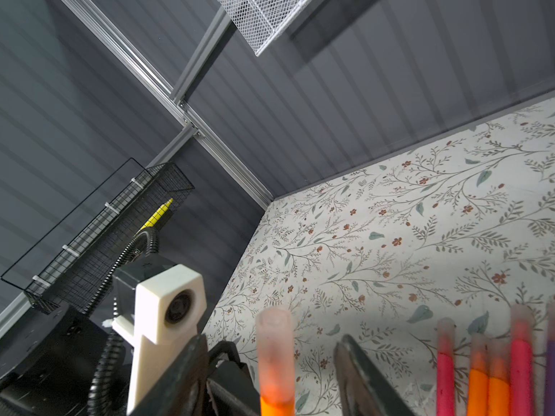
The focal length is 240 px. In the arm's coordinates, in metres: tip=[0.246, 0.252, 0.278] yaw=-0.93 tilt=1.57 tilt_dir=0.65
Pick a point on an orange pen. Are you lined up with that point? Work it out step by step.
Orange pen: at (477, 396)
Where the gripper would land if lowered vertically: (278, 355)
Gap right in the image ≈ 0.042 m
Gap up in the image ≈ 0.063 m, ignoring height (the point only appears below the landing spot because of the viewpoint)
Image right, in the arm's axes = (cos(yaw), sin(yaw)) = (cos(-0.93), sin(-0.93)) = (0.598, -0.802)
Image up, in the arm's axes = (-sin(yaw), cos(yaw)) = (0.802, 0.598)
Move = gap right * image right + gap up * image up = 0.042 * (0.598, -0.802) + 0.063 * (0.802, 0.598) = (0.076, 0.004) m
Goal = tip + move = (0.246, 0.252) + (0.076, 0.004) = (0.322, 0.256) m
Length of the move = sqrt(0.076^2 + 0.004^2) = 0.076 m
Lined up (within 0.02 m)? 0.076 >= 0.02, so no
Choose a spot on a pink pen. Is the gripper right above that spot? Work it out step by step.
Pink pen: at (446, 325)
Where the gripper would land if lowered vertically: (278, 355)
Gap right in the image ≈ 0.057 m
Gap up in the image ≈ 0.130 m
Image right, in the arm's axes = (cos(yaw), sin(yaw)) = (cos(-0.93), sin(-0.93)) = (0.598, -0.802)
Image up, in the arm's axes = (-sin(yaw), cos(yaw)) = (0.802, 0.598)
Move = gap right * image right + gap up * image up = 0.057 * (0.598, -0.802) + 0.130 * (0.802, 0.598) = (0.138, 0.032) m
Goal = tip + move = (0.246, 0.252) + (0.138, 0.032) = (0.384, 0.284) m
Length of the move = sqrt(0.138^2 + 0.032^2) = 0.142 m
Lined up (within 0.02 m)? 0.142 >= 0.02, so no
